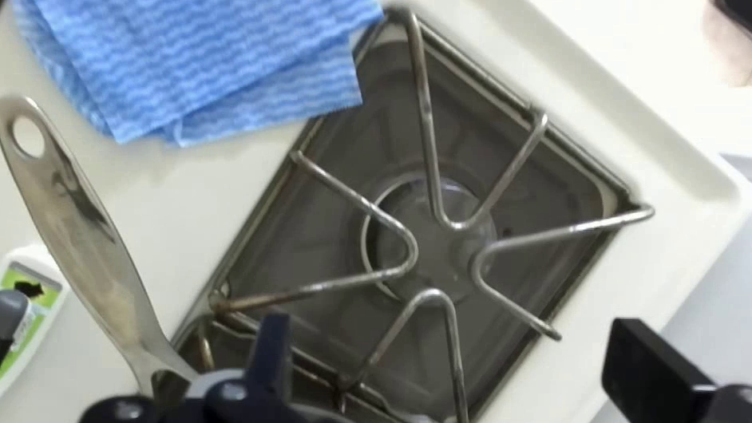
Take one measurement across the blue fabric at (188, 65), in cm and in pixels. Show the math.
Real size ≈ 17.0 cm
Endpoints: (42, 65), (353, 65)
Size in pixels = 353 - 42 = 311 px
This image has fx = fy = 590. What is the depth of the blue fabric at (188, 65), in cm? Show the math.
Depth = focal length * real size / size in pixels = 590 * 17.0 / 311 = 32.3 cm
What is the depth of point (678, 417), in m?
0.127
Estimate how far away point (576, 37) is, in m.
0.364
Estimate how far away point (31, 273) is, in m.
0.323
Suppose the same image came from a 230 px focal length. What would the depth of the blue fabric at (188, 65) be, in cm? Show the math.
Depth = focal length * real size / size in pixels = 230 * 17.0 / 311 = 12.6 cm
